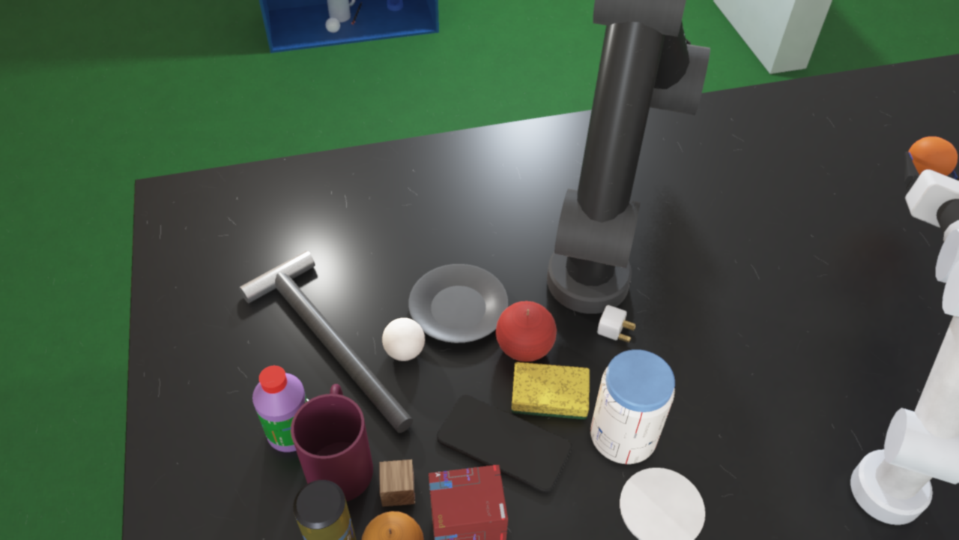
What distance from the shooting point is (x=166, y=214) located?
4.188 ft

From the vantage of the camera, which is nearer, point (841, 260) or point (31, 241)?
point (841, 260)

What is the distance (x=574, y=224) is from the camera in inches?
42.01

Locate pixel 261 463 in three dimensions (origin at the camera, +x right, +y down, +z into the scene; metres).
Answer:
(-0.270, 0.239, 1.005)

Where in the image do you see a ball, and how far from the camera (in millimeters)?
[403, 339], 1064 millimeters

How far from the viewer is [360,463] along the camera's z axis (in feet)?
3.066

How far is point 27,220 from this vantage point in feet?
6.936

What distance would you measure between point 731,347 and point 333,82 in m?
1.731

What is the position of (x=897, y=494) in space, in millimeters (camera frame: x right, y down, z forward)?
(484, 260, 941)

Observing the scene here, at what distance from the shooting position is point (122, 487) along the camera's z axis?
164.4 cm

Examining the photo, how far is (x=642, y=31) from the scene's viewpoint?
92.9 centimetres

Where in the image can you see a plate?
[458, 303]

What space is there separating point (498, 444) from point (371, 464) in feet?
0.523

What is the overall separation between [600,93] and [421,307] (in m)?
0.388

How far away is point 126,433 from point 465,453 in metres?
0.431

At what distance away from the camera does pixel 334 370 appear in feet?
3.588

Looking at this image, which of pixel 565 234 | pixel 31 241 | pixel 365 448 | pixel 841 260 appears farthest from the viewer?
pixel 31 241

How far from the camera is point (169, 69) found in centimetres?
253.5

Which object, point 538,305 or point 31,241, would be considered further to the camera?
point 31,241
